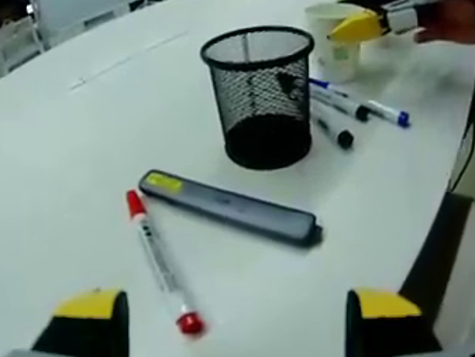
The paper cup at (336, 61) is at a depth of 0.328 metres.
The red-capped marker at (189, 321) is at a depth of 0.148 metres.
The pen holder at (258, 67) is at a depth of 0.190 metres.
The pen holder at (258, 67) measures 0.071 metres across.
